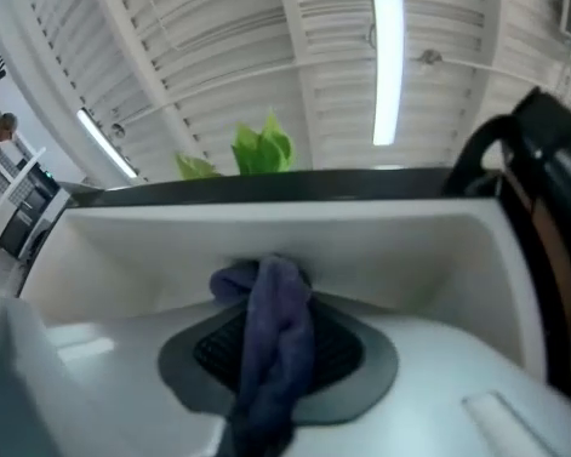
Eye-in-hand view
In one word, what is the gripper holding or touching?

Cloth

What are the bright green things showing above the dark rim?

Plant leaves

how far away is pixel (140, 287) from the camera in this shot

Around 23.8 cm

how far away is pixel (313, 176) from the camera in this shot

Around 7.9 cm

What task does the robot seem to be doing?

Handling a cloth

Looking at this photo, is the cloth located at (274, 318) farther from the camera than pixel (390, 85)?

No

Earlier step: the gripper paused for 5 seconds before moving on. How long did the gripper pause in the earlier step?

5 seconds

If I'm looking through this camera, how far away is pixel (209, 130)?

Around 187.6 cm

